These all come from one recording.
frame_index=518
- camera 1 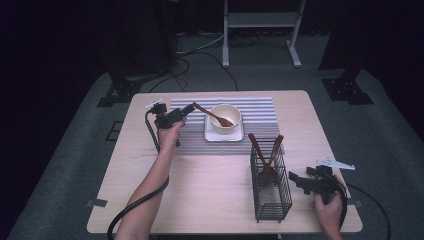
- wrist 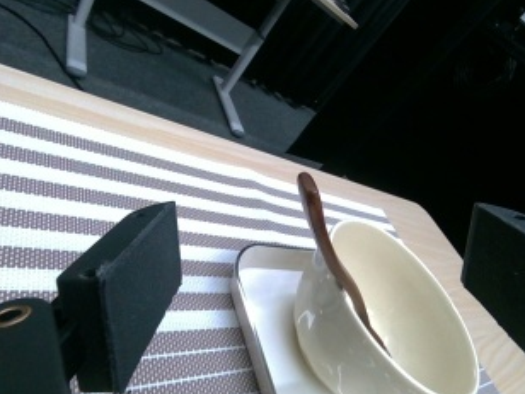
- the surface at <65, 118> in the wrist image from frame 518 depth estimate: 10.2 in.
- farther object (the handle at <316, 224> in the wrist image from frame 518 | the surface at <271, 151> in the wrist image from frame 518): The surface at <271, 151> in the wrist image from frame 518.
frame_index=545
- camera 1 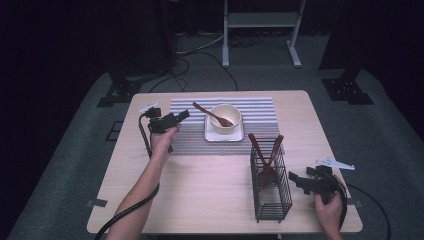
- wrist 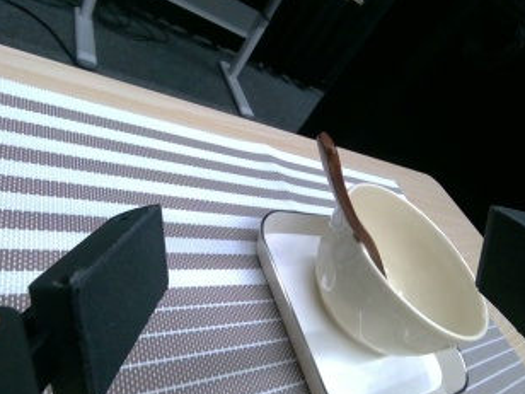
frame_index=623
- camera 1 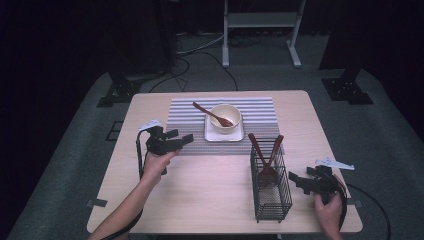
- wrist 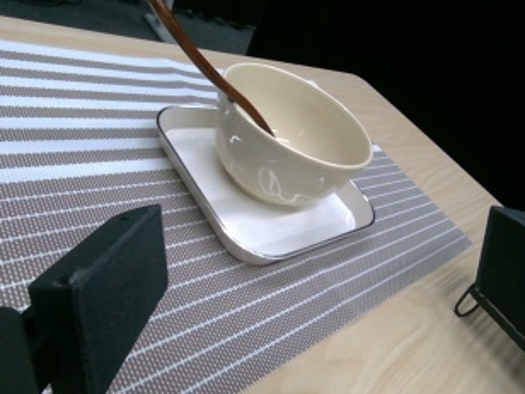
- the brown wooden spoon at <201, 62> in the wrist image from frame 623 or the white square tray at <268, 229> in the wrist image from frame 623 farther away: The white square tray.
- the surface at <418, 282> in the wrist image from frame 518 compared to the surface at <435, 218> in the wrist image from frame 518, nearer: The surface at <418, 282> in the wrist image from frame 518.
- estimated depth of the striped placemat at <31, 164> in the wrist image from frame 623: 8.9 in.
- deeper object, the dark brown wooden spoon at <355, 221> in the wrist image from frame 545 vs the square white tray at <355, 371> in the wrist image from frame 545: The square white tray.
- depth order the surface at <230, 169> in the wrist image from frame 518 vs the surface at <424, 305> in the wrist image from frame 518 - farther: The surface at <230, 169> in the wrist image from frame 518.
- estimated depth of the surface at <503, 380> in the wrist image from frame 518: 14.4 in.
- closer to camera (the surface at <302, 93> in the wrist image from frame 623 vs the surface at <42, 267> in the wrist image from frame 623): The surface at <42, 267> in the wrist image from frame 623.
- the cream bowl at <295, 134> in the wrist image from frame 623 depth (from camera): 12.4 in.
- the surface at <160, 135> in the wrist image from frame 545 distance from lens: 11.5 in.
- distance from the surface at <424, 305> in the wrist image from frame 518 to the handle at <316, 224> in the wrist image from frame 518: 6.3 in.
